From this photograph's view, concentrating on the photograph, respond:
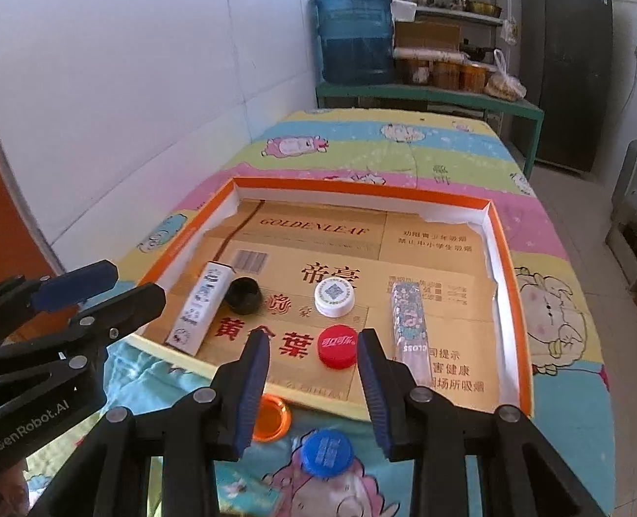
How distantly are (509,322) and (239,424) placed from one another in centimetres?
20.1

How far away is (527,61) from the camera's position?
127.3 cm

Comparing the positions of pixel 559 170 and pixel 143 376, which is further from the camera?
pixel 559 170

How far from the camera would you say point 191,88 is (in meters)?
0.373

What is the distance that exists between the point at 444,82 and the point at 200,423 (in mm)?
1130

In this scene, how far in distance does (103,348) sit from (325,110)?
2.392ft

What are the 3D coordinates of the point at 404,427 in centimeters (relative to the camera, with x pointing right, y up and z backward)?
(2.3, -4.5, -6.8)

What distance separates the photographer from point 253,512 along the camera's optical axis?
11.8 cm

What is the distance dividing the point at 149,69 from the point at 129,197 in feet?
0.563

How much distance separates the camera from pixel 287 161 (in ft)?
1.489

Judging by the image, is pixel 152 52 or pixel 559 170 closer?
pixel 152 52

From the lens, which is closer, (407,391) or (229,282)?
(407,391)

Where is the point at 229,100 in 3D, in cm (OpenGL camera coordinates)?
(-16.1, 28.9, -47.5)

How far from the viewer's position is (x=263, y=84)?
0.584 meters

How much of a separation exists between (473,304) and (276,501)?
20.0 centimetres

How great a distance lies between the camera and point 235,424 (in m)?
0.069

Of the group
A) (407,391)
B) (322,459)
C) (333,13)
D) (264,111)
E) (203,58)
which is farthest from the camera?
(333,13)

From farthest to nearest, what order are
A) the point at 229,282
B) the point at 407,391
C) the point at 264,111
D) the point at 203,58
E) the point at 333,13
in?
the point at 333,13
the point at 264,111
the point at 203,58
the point at 229,282
the point at 407,391

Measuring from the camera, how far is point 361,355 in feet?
0.358

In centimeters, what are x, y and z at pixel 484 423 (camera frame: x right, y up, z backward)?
(4.7, -4.6, -6.6)

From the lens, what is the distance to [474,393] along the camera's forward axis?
167 mm

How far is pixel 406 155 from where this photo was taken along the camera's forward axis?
44.2 centimetres

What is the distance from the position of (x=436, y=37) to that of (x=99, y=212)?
3.756 ft
